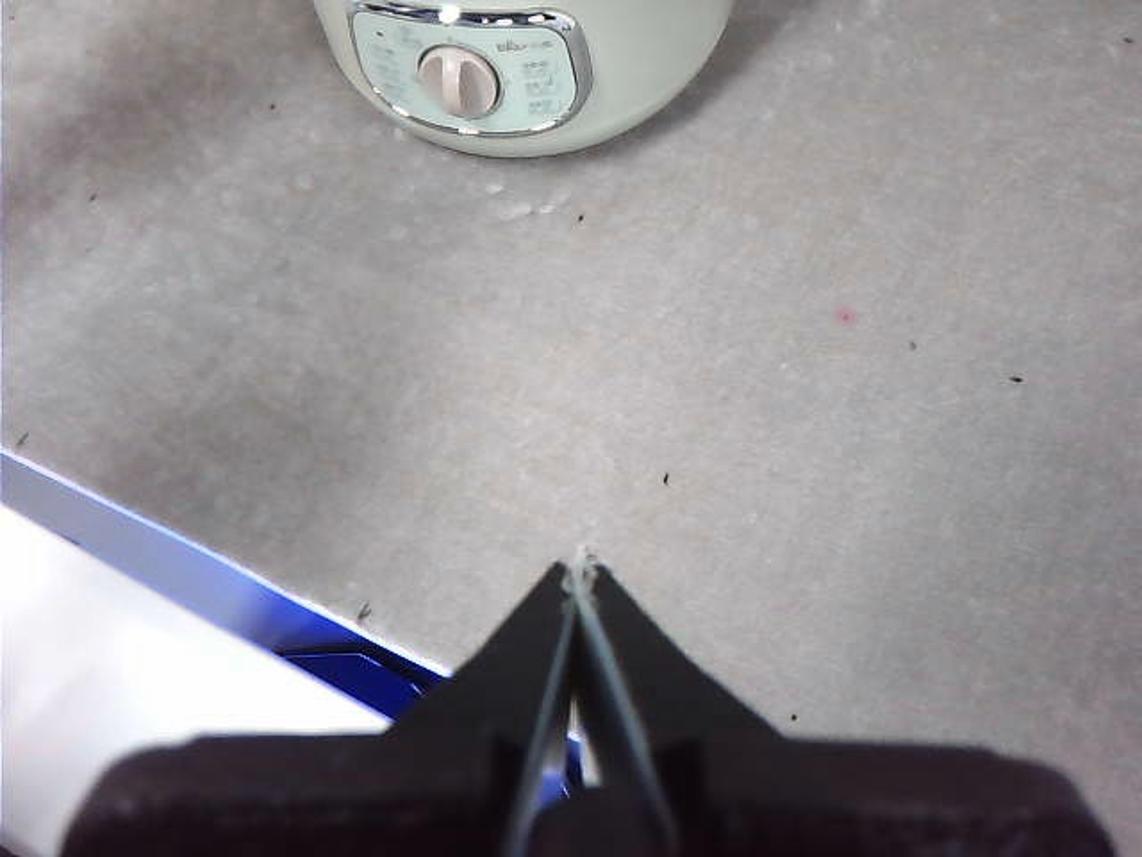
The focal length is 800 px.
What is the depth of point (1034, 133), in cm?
46.4
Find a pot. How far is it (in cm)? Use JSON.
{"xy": [516, 74], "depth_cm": 39.0}
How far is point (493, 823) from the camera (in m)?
0.06
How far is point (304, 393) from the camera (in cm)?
43.5
